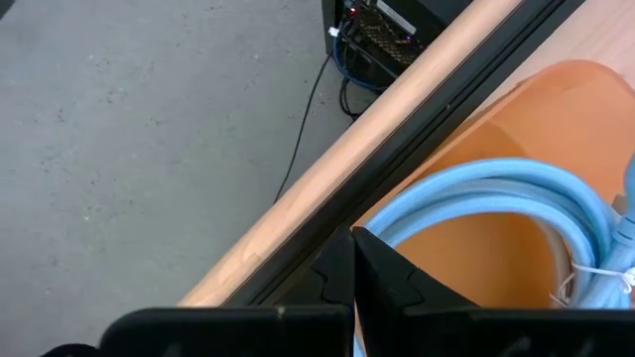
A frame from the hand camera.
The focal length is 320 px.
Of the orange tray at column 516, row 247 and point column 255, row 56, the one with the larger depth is point column 255, row 56.
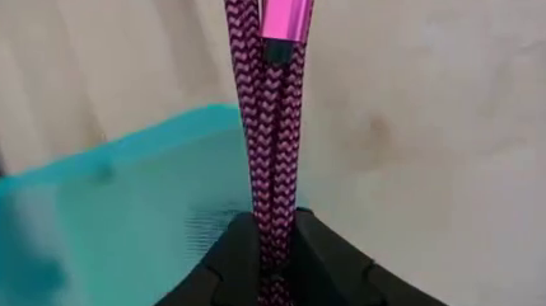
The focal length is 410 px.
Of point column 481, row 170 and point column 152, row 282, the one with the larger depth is point column 152, row 282.
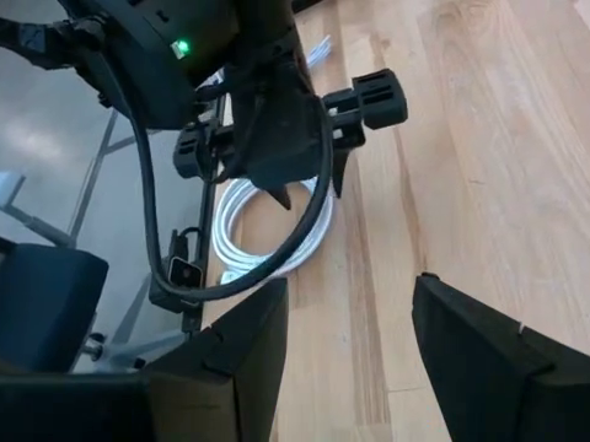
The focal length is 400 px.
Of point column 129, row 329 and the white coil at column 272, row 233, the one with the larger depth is point column 129, row 329.
